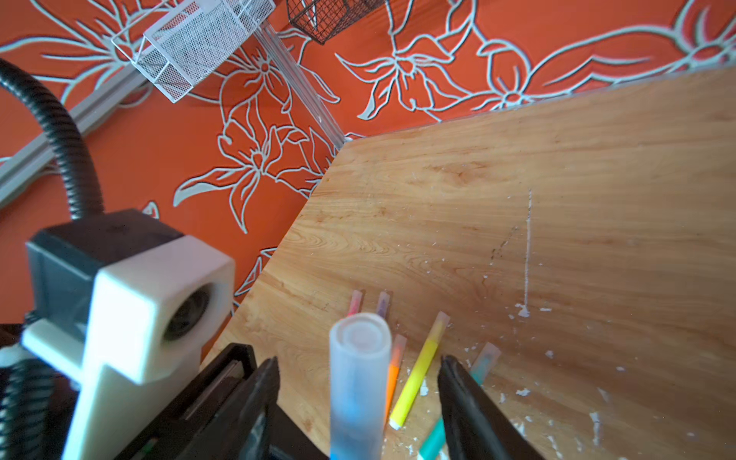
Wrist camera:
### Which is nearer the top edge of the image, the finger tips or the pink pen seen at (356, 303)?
The pink pen seen at (356, 303).

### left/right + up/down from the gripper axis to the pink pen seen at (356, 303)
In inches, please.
Left by 0.4 inches, down by 8.2 inches.

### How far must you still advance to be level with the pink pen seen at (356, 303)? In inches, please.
Approx. 10.4 inches.

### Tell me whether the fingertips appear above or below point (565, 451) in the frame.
Above.

